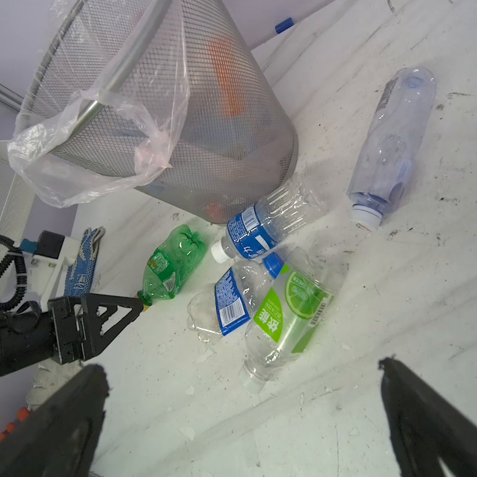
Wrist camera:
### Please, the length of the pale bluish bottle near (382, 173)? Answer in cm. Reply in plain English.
It's about 18.7 cm long.

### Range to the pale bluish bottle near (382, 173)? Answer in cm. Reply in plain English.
31.7 cm, roughly.

